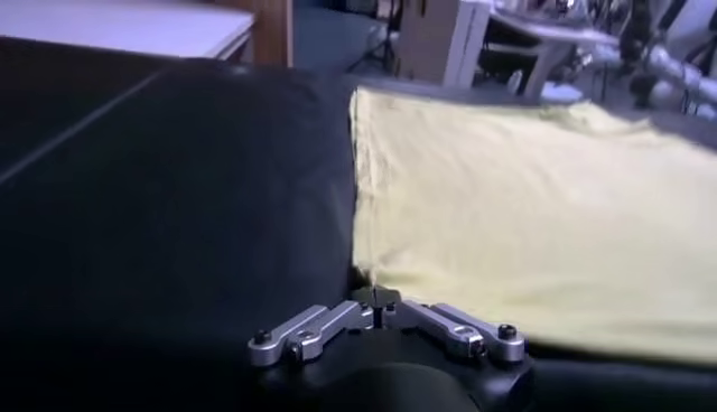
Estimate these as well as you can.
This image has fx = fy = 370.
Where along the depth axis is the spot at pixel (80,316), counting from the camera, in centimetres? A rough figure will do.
The distance from the camera to the spot at pixel (80,316) is 25cm.
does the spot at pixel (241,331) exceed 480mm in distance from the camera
no
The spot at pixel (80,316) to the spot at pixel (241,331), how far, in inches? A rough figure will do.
distance from the spot at pixel (80,316) to the spot at pixel (241,331) is roughly 4in
